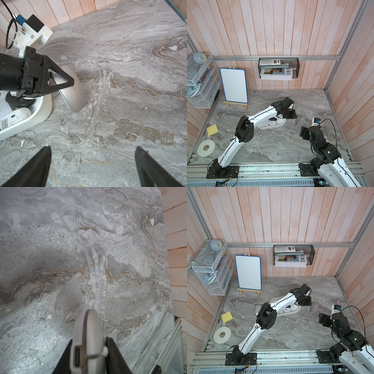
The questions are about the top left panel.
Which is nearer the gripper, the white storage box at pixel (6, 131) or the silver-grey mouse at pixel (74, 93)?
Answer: silver-grey mouse
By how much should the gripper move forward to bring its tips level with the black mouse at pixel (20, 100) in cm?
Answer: 22.0
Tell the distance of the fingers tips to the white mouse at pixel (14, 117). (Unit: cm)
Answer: 30.9
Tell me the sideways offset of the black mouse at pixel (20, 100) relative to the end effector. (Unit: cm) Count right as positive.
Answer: -23.0
